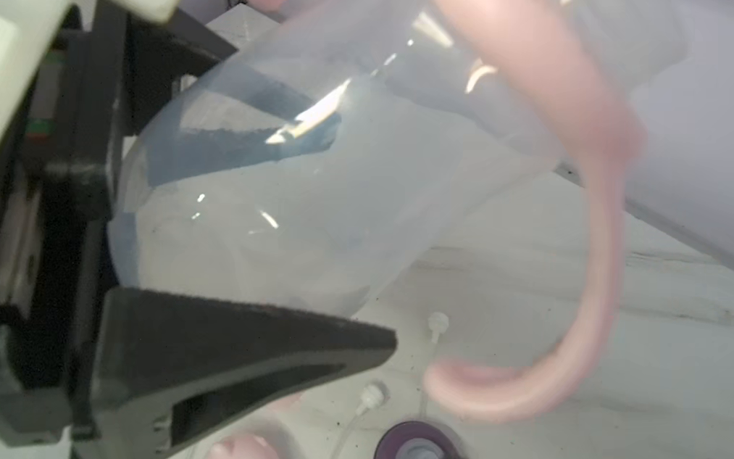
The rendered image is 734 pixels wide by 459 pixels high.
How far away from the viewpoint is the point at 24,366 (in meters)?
0.09

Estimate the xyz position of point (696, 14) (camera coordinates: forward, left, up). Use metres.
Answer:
(0.453, -0.271, 0.170)

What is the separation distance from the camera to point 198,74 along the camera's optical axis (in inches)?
5.64

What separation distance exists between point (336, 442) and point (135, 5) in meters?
0.38

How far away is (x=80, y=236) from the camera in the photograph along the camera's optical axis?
10.1cm

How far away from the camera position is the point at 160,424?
102mm

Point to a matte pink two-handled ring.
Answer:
(530, 34)

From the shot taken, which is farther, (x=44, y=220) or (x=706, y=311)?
(x=706, y=311)

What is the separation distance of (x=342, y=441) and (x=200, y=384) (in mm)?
333

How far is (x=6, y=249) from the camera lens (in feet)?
0.29

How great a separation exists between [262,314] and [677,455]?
0.44m

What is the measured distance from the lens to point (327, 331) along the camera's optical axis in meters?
0.12

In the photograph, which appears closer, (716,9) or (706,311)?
(716,9)

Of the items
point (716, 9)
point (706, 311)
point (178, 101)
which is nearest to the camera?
point (178, 101)

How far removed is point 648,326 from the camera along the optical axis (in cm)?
48.9

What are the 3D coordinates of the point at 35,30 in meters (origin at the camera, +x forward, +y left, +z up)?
(0.066, 0.050, 0.028)

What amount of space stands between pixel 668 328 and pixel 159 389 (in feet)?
1.66

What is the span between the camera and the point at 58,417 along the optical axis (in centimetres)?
10.5
